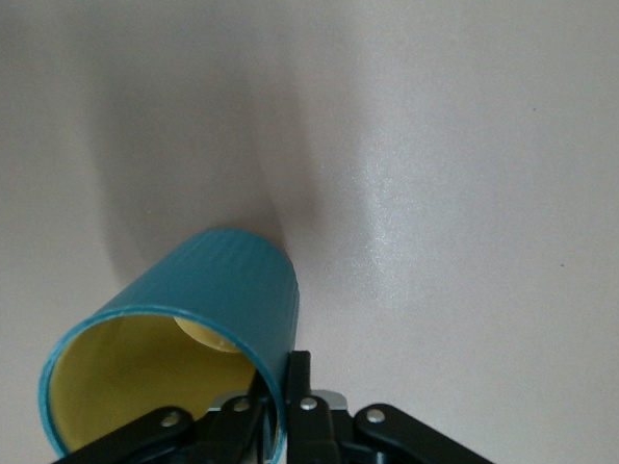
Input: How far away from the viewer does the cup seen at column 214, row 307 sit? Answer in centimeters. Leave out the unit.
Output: 12.3
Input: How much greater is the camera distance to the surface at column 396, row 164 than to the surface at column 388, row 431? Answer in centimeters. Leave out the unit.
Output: 9.5
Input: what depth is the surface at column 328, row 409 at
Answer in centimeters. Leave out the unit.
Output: 11.6
